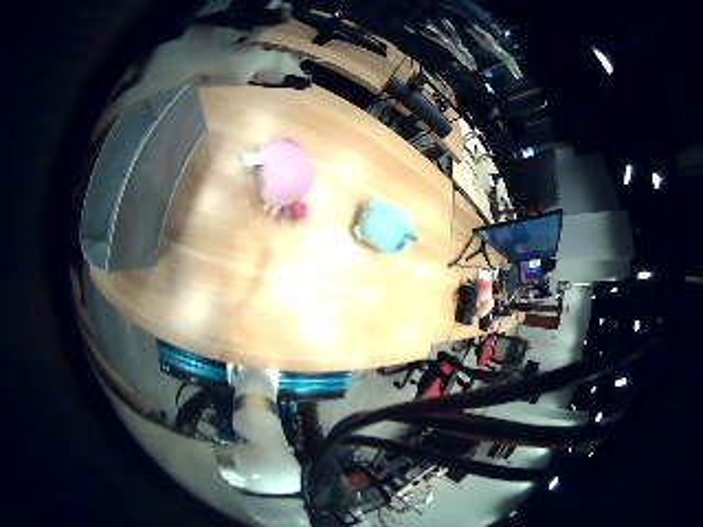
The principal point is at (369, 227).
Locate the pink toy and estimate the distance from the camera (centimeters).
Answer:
(282, 170), 23.8 centimeters

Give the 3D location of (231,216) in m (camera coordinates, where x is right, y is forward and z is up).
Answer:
(-0.265, 0.263, 0.049)

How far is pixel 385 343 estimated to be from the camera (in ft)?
1.407

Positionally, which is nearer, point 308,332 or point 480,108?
point 308,332

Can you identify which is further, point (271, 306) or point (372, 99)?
point (372, 99)

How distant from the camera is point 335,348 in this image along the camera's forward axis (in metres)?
0.353

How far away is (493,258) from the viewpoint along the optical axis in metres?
1.023

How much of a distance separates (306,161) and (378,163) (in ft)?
0.835

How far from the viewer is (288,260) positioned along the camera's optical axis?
319 mm

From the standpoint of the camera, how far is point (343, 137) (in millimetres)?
406

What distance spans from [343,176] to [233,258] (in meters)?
0.313

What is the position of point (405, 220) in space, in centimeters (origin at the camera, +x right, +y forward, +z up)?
(9.3, 38.3, 4.8)

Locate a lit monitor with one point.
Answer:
(528, 233)

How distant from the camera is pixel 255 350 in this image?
26.0cm

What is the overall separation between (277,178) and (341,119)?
314 mm

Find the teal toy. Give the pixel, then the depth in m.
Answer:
(387, 222), 0.355 m

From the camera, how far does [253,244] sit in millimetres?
284

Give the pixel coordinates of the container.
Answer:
(132, 187)

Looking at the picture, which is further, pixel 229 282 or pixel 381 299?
pixel 381 299

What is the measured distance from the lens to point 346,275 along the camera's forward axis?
38.4 cm

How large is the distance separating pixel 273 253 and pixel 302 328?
6.82 inches
